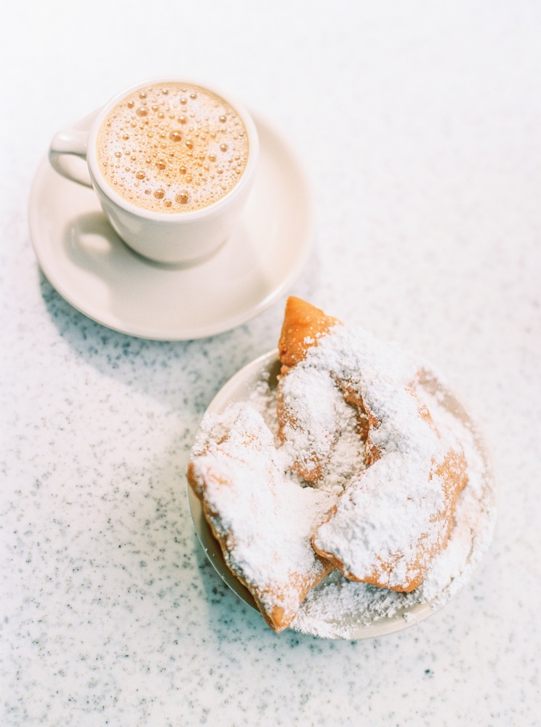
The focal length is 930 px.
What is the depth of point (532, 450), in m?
0.53
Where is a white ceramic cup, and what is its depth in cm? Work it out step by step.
Location: (150, 223)
Opposite edges: (51, 143), (233, 227)
Span in pixels = √((233 − 51)² + (227 − 143)²) = 200 px
Actual span ≈ 9.8 cm
Depth = focal length × actual span / span in pixels = 930 × 9.8 / 200 = 45.6 cm
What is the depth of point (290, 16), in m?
0.59
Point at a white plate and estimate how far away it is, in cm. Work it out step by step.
Location: (360, 597)
Opposite edges: (187, 488), (482, 554)
Span in pixels = √((482 − 187)² + (554 − 488)²) = 302 px
Actual span ≈ 14.8 cm
Depth = focal length × actual span / span in pixels = 930 × 14.8 / 302 = 45.6 cm
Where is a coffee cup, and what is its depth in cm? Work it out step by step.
Location: (166, 167)
Opposite edges: (65, 129), (246, 198)
Span in pixels = √((246 − 65)² + (198 − 129)²) = 194 px
Actual span ≈ 9.6 cm
Depth = focal length × actual span / span in pixels = 930 × 9.6 / 194 = 46.0 cm
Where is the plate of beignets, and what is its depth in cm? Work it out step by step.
Location: (339, 483)
Opposite edges: (286, 303), (406, 626)
Span in pixels = √((406 − 286)² + (626 − 303)²) = 345 px
Actual span ≈ 16.6 cm
Depth = focal length × actual span / span in pixels = 930 × 16.6 / 345 = 44.7 cm
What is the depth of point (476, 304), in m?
0.55
